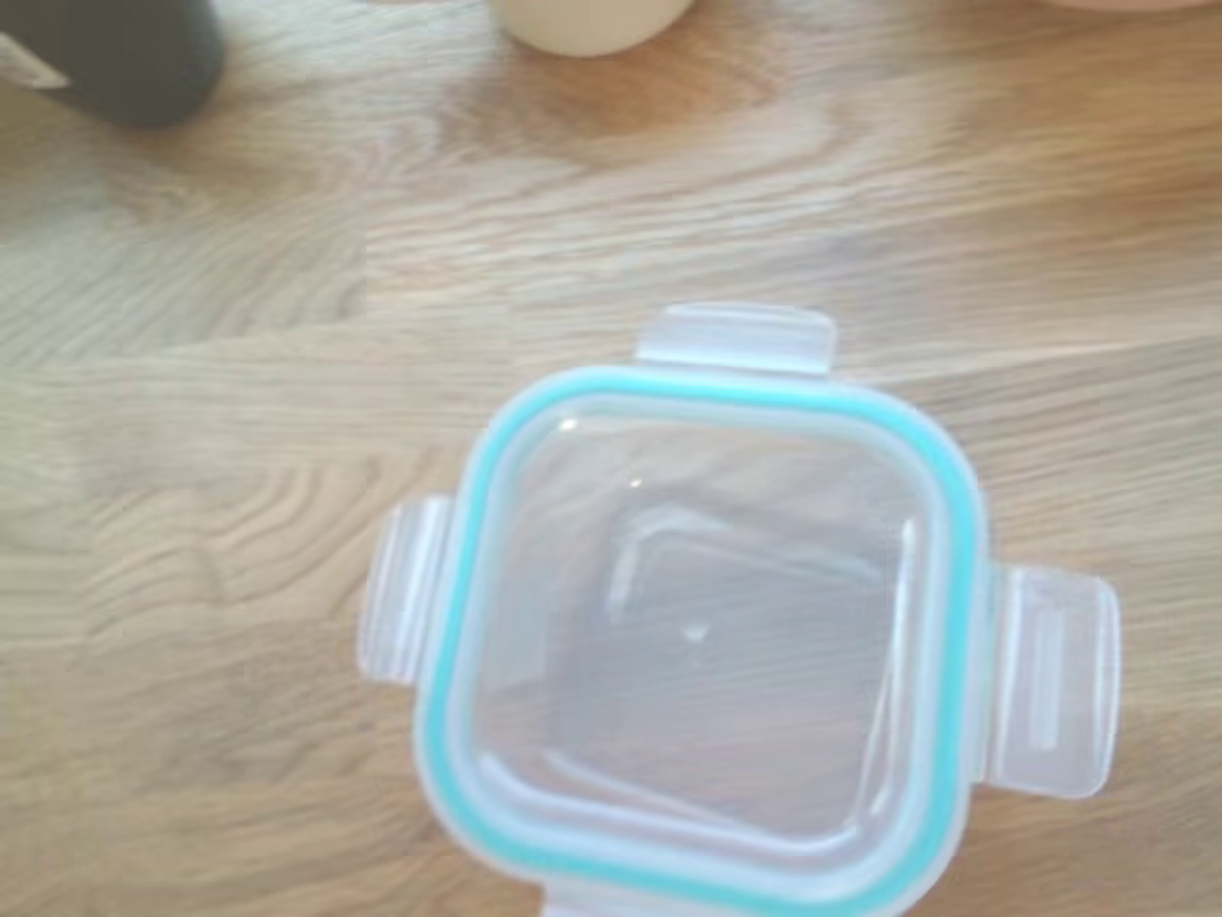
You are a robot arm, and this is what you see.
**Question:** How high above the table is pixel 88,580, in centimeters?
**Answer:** 0.0

